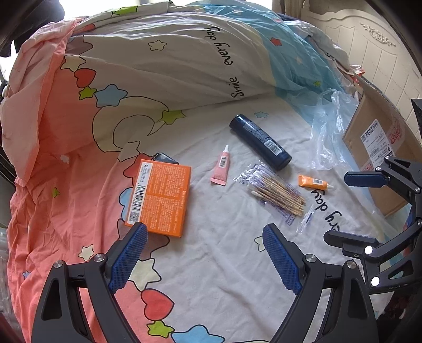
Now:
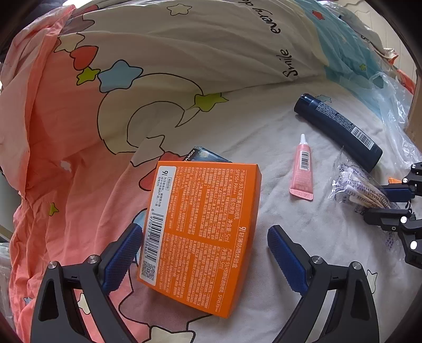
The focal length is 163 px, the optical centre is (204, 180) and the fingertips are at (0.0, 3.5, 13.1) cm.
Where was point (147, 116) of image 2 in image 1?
[128, 125]
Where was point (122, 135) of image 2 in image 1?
[109, 138]
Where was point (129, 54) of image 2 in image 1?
[118, 80]
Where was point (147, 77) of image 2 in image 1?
[130, 98]
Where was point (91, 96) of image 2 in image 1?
[89, 108]
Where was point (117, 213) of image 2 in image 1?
[109, 191]
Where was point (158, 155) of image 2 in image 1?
[136, 155]
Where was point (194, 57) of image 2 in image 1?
[163, 86]
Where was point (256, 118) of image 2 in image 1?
[201, 132]
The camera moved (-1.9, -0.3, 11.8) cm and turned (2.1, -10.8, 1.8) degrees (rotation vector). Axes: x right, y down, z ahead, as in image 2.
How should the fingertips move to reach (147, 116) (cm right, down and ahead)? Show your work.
In image 1: (128, 125)
Lens distortion: too large to triangulate
Depth: about 24.3 cm
Right of the camera: about -9.6 cm
Down from the camera: about -10.7 cm
From the fingertips = (right, down, depth) - fingertips = (-9.6, -10.7, 24.3) - (0.0, 3.5, 13.1) = (-9.6, -14.2, 11.2) cm
Between the fingers? no
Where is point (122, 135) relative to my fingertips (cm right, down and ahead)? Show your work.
In image 1: (109, 138)
Lens distortion: too large to triangulate
Depth: about 24.1 cm
Right of the camera: about -13.9 cm
Down from the camera: about -7.5 cm
From the fingertips = (right, down, depth) - fingertips = (-13.9, -7.5, 24.1) - (0.0, 3.5, 13.1) = (-13.9, -11.0, 11.0) cm
Between the fingers? no
